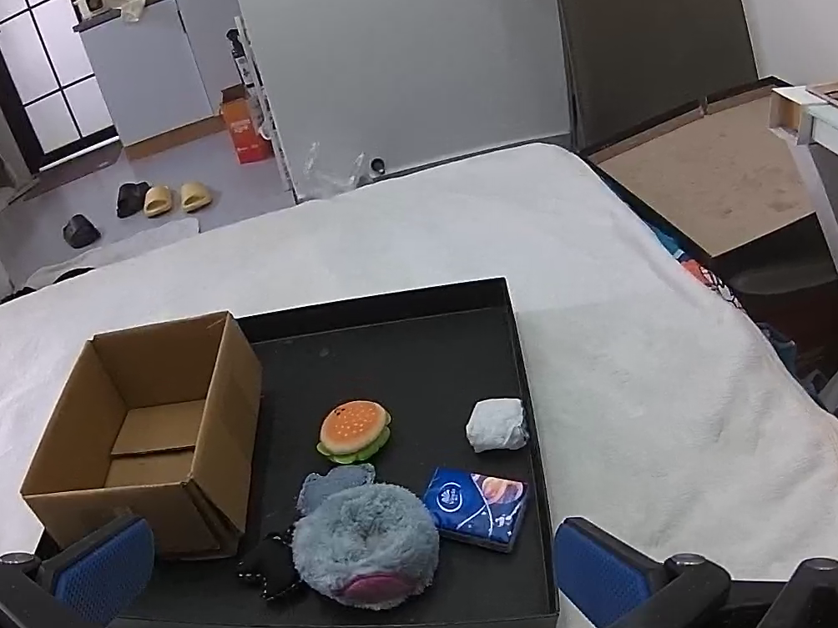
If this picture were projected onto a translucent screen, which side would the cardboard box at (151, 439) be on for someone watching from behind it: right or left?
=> Right.
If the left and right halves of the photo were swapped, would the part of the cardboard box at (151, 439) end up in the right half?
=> Yes.
